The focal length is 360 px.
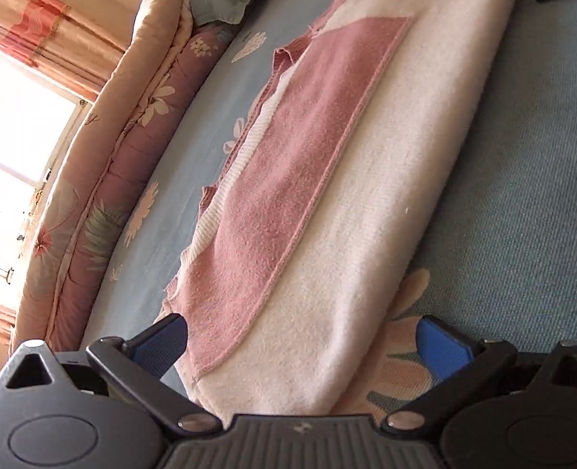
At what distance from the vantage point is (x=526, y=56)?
0.142 metres

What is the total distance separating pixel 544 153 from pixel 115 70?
936mm

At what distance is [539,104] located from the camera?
128mm

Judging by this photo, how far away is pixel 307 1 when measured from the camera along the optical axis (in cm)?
47.5

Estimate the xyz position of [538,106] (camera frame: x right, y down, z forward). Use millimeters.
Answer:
(117, -61, 129)

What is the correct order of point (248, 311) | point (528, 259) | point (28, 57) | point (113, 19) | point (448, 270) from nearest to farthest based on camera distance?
1. point (528, 259)
2. point (448, 270)
3. point (248, 311)
4. point (28, 57)
5. point (113, 19)

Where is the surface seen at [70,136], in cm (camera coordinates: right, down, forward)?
(-145.2, -64.8, 197.9)

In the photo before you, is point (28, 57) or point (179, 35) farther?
point (28, 57)

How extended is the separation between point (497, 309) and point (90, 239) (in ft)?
2.834

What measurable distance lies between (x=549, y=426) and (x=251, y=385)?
163 millimetres

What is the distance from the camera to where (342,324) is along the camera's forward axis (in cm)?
16.5

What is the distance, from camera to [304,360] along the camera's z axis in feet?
0.569

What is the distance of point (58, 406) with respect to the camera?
5.7 cm

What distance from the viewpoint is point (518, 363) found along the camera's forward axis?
7.8cm

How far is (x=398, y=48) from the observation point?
0.741ft

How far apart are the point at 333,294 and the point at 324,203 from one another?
0.063 metres

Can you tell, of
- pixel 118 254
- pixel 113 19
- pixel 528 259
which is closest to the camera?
pixel 528 259

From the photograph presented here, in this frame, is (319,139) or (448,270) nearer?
(448,270)

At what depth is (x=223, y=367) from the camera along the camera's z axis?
0.212 m

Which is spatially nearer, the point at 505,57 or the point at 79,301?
the point at 505,57

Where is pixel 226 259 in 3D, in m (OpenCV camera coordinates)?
(-0.049, 0.020, 0.281)

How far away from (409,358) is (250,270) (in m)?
0.134

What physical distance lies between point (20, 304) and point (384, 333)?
0.978 m
